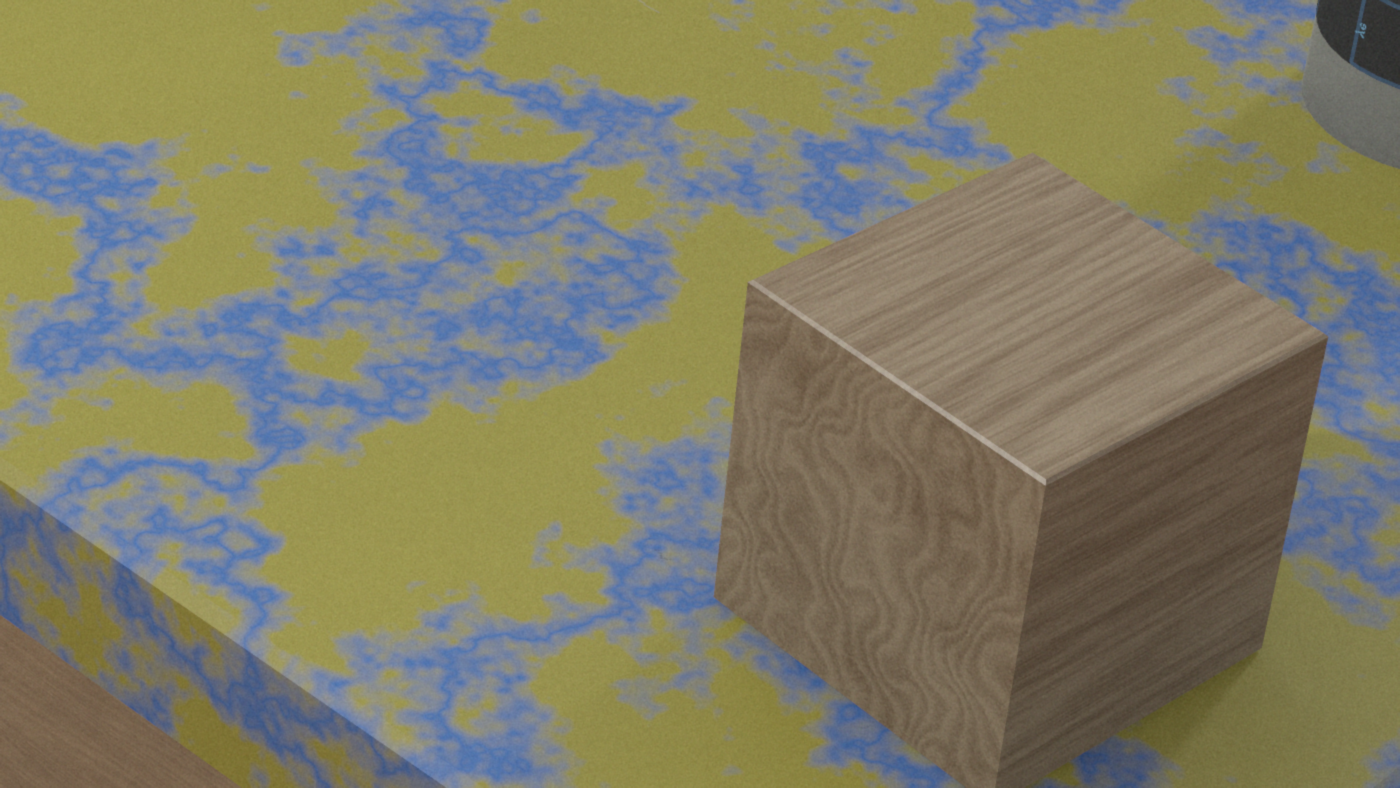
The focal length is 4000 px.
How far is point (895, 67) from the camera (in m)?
0.695
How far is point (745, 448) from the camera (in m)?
0.553
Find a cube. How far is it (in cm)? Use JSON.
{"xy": [1012, 469], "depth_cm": 51.2}
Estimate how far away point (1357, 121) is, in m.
0.682
